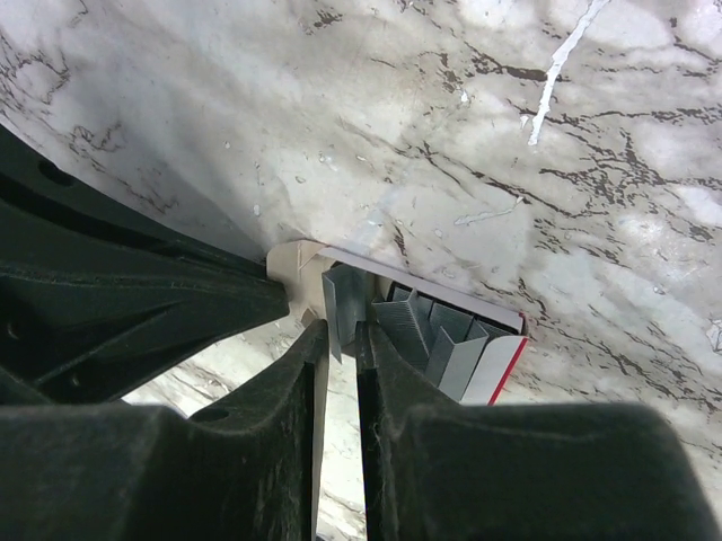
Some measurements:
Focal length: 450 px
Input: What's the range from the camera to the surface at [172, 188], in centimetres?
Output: about 16.6cm
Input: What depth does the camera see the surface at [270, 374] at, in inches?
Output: about 3.8in
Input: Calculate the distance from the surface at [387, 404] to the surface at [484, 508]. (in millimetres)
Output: about 49mm
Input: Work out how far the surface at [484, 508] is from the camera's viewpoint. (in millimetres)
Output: about 30mm
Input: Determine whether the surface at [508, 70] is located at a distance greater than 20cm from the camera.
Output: no
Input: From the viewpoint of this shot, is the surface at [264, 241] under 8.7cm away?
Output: no
